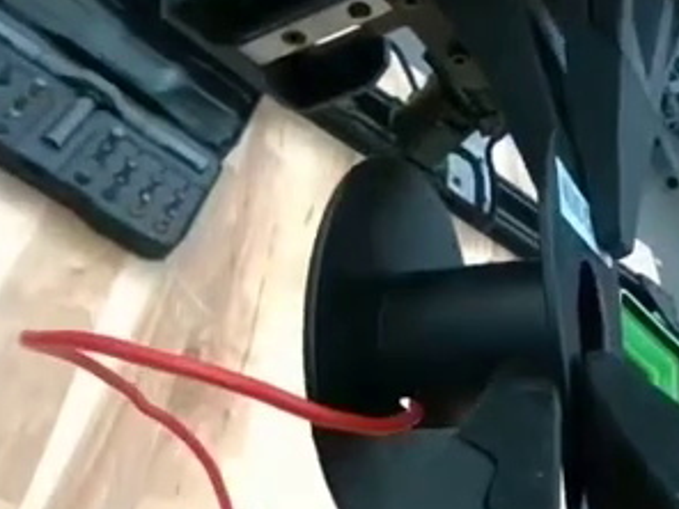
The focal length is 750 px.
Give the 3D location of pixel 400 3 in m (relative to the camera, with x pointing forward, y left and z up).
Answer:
(0.164, -0.014, 0.055)

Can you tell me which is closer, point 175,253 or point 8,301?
point 8,301

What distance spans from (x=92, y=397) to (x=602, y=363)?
1.042 ft

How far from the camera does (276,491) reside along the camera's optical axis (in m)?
0.396

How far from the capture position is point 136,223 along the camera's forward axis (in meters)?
0.421

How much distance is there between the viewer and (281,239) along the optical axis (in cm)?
50.4

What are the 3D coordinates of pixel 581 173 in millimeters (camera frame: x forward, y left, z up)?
(132, -45, 15)

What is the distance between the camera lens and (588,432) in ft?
0.282

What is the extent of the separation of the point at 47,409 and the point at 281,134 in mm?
275

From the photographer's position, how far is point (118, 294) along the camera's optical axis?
410 mm

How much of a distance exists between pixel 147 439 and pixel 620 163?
300 mm

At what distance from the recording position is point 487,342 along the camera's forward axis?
117 millimetres

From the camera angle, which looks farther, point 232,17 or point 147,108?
point 147,108

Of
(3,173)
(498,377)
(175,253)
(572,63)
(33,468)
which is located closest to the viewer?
(498,377)

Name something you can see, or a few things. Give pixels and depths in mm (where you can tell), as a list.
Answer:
- hub (450, 331): 120 mm
- red cord (214, 377)

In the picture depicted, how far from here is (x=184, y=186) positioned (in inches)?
17.87

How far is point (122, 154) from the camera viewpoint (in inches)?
17.30

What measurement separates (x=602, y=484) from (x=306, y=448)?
1.161 ft
